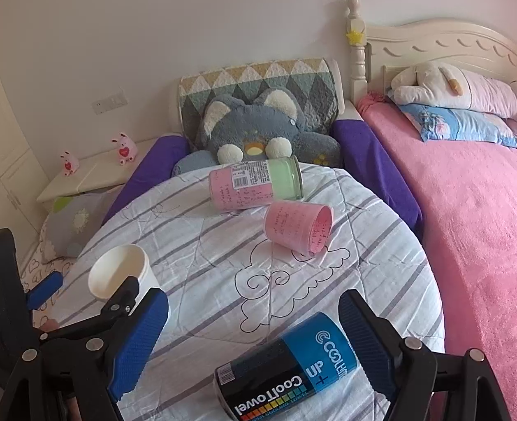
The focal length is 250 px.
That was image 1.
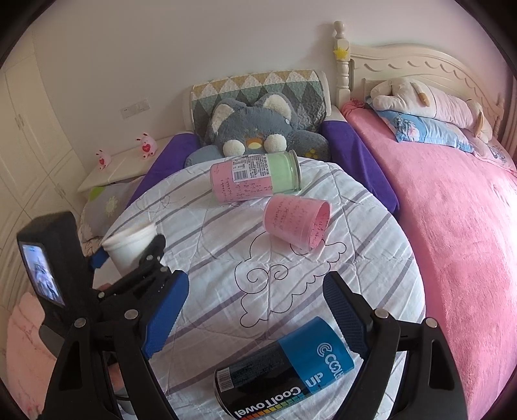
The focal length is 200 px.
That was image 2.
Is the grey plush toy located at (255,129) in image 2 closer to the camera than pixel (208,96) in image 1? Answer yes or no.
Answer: Yes.
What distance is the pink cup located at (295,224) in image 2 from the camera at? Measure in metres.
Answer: 0.225
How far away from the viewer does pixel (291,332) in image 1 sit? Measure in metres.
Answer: 0.195
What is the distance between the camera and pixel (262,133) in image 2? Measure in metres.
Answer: 0.788
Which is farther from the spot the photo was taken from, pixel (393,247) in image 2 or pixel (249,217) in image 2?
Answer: pixel (249,217) in image 2
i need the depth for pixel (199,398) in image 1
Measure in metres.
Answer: 0.198
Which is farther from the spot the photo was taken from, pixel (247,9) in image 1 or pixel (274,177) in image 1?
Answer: pixel (247,9) in image 1
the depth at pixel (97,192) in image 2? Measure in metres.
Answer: 1.002
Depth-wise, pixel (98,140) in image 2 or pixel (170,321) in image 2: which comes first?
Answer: pixel (170,321) in image 2
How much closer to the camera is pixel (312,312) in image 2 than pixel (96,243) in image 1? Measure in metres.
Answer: 0.198
